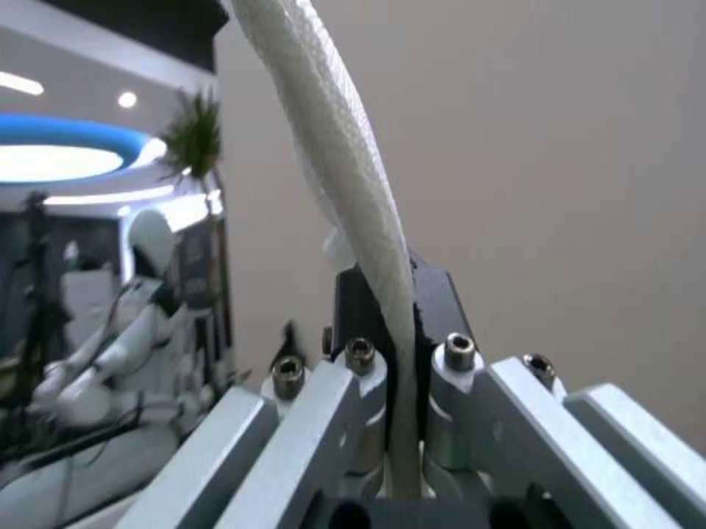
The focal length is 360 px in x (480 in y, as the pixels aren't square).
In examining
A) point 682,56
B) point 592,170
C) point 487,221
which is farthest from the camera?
point 487,221

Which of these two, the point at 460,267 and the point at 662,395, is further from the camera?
the point at 460,267

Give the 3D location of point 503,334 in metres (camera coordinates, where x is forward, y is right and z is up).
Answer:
(1.253, 0.521, -0.186)

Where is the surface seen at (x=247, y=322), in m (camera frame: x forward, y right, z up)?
(2.301, -0.681, -0.281)

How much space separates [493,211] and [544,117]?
26.5 centimetres

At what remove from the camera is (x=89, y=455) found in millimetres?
1183

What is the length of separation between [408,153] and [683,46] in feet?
2.660

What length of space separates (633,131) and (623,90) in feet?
0.292

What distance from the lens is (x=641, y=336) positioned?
999mm

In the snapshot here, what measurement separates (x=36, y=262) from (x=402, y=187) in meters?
1.772

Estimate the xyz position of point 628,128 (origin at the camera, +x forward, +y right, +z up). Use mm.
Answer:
(966, 739, 272)

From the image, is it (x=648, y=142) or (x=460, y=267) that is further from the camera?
(x=460, y=267)

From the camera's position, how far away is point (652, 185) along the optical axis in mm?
945

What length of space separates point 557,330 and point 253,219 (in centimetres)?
166.2

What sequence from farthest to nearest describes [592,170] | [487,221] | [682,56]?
[487,221] > [592,170] > [682,56]

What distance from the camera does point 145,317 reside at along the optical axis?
127.1cm

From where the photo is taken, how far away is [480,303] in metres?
1.296

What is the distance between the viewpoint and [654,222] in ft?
3.123

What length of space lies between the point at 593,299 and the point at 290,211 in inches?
55.49

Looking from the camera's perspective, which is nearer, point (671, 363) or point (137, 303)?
point (671, 363)

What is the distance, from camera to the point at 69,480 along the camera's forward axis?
112.5 cm

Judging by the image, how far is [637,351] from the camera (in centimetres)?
101.0

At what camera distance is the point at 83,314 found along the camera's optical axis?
2.448 metres
